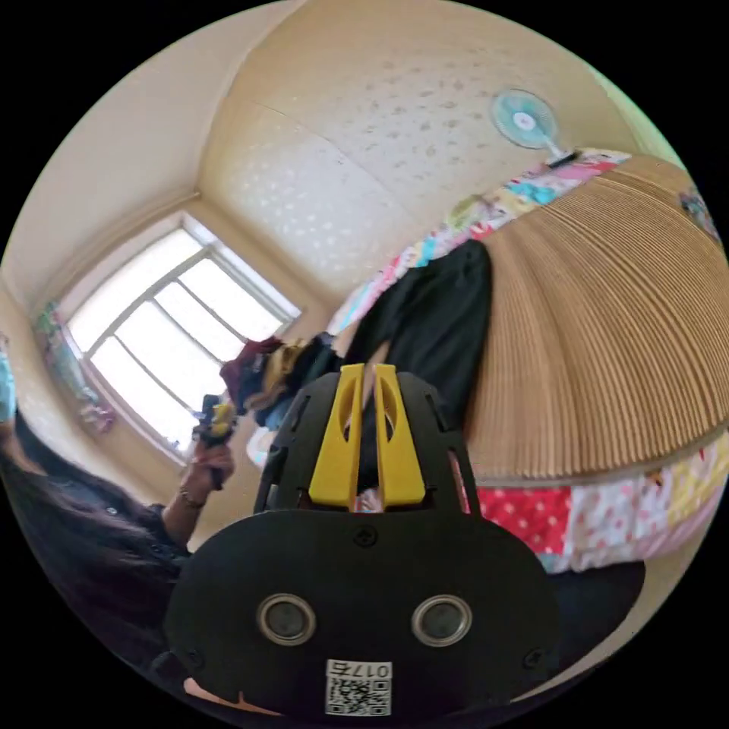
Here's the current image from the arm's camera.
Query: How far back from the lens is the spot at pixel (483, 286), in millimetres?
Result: 442 mm
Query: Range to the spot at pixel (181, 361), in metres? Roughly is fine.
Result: 1.52 m
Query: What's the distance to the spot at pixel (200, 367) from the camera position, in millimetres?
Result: 1629 mm
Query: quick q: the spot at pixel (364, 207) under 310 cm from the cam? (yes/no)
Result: yes
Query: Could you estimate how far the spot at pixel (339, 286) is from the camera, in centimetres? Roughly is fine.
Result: 214 cm
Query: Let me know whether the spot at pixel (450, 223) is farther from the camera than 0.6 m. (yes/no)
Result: yes
